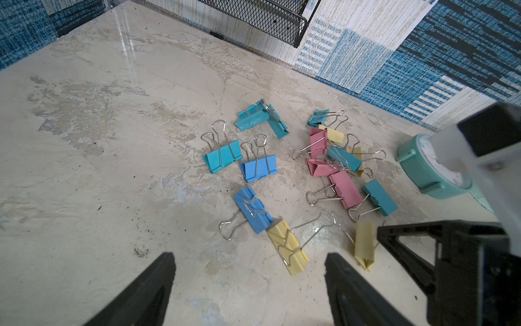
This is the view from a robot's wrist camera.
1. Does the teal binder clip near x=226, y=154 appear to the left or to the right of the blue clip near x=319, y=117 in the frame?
left
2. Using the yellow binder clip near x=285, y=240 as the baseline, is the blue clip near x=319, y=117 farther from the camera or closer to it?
farther
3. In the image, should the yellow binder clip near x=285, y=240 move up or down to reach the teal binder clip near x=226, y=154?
up
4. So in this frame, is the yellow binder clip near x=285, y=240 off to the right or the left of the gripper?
right
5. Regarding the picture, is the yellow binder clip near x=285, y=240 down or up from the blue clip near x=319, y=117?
down
